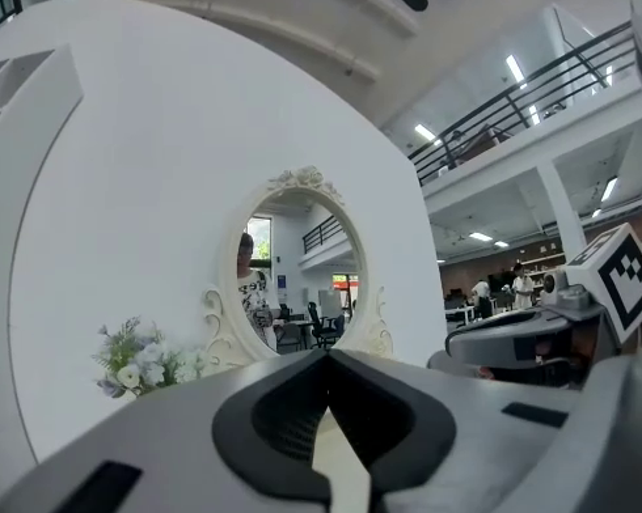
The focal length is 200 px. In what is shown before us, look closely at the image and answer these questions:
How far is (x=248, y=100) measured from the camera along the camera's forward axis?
663mm

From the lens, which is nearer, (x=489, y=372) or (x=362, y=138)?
(x=489, y=372)

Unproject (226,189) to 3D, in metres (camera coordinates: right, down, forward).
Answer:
(-0.289, -0.205, 0.554)

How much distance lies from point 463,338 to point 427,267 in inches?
39.35

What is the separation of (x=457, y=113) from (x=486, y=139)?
231.6 cm

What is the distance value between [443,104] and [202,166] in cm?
514.8

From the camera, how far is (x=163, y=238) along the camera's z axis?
44.5 centimetres

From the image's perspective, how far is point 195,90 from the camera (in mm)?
558

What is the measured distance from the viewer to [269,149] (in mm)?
659

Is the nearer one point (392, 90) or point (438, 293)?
point (438, 293)

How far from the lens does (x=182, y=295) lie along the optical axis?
0.442m

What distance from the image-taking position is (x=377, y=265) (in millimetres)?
789

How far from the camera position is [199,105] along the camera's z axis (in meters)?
0.558

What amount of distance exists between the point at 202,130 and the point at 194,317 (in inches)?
23.53

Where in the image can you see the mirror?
(298, 266)

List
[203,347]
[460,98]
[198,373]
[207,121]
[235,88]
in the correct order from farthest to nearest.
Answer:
[460,98], [235,88], [207,121], [203,347], [198,373]

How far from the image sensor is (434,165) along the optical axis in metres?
3.008

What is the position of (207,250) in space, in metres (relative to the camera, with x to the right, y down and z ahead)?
(-0.306, -0.015, 0.495)
